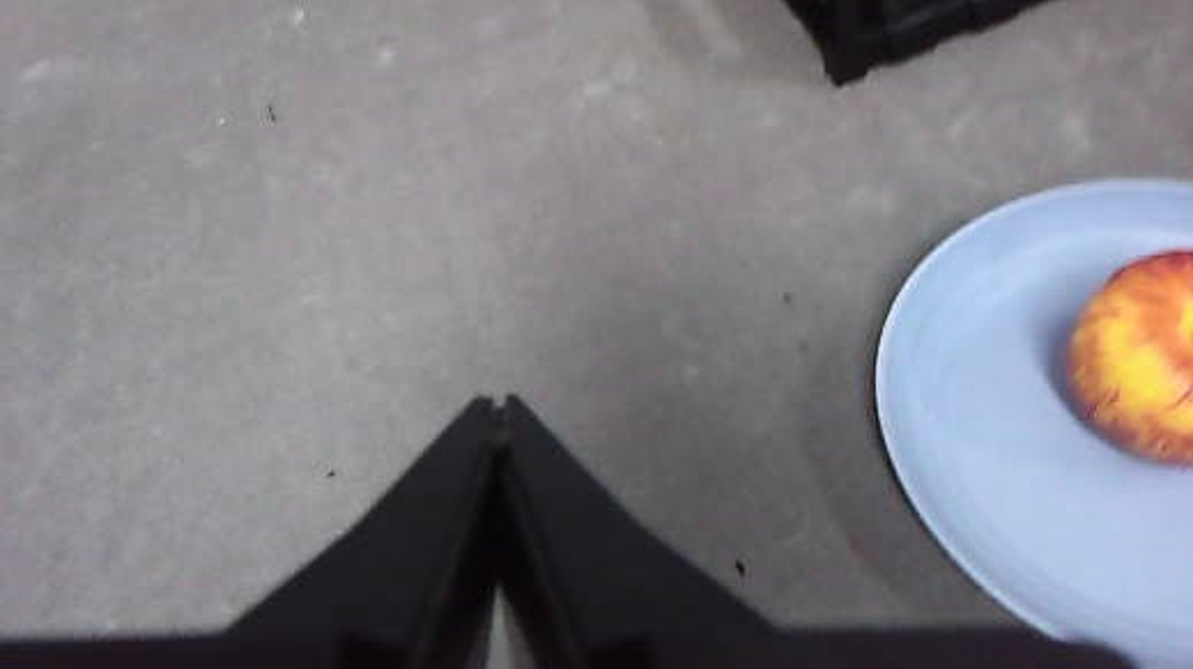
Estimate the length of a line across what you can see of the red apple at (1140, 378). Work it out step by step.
True size ≈ 6.7 cm
Endpoints: (1140, 260), (1140, 454)
Apparent size = 454 − 260 = 194 px
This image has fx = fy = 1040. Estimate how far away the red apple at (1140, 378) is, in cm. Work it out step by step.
Depth = focal length × true size ÷ apparent size = 1040 × 6.7 ÷ 194 = 35.9 cm
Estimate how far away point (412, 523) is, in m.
0.095
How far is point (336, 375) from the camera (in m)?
0.502
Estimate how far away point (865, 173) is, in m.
0.490
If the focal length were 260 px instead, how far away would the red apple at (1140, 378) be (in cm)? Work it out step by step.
Depth = focal length × true size ÷ apparent size = 260 × 6.7 ÷ 194 = 9.0 cm
